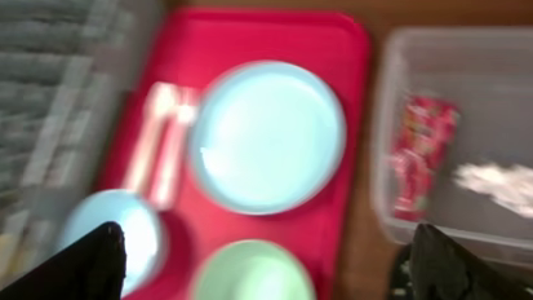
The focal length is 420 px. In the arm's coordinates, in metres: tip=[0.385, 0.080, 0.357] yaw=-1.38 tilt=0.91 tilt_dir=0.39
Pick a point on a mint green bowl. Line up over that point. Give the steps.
Mint green bowl: at (252, 282)
Going straight down, the gripper lands at: (359, 285)
Error right in the image ~ -0.112 m
Error up in the image ~ 0.002 m
Image right, in the arm's axes = (cos(yaw), sin(yaw)) = (cos(-1.38), sin(-1.38)) = (0.190, -0.982)
Image up, in the arm's axes = (-sin(yaw), cos(yaw)) = (0.982, 0.190)
Move = error right * image right + error up * image up = -0.112 * (0.190, -0.982) + 0.002 * (0.982, 0.190) = (-0.019, 0.110) m
New position = tip + move = (0.385, 0.080) + (-0.019, 0.110) = (0.366, 0.190) m
Length of the move = sqrt((-0.019)**2 + 0.110**2) = 0.112 m
Lined up already (within 0.02 m)? 0.112 >= 0.02, so no
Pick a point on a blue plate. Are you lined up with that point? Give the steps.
Blue plate: at (266, 144)
Going straight down, the gripper lands at: (359, 285)
Error right in the image ~ -0.097 m
Error up in the image ~ 0.153 m
Image right, in the arm's axes = (cos(yaw), sin(yaw)) = (cos(-1.38), sin(-1.38)) = (0.190, -0.982)
Image up, in the arm's axes = (-sin(yaw), cos(yaw)) = (0.982, 0.190)
Move = error right * image right + error up * image up = -0.097 * (0.190, -0.982) + 0.153 * (0.982, 0.190) = (0.132, 0.124) m
New position = tip + move = (0.385, 0.080) + (0.132, 0.124) = (0.517, 0.204) m
Length of the move = sqrt(0.132**2 + 0.124**2) = 0.181 m
Lined up (within 0.02 m)? 0.181 >= 0.02, so no
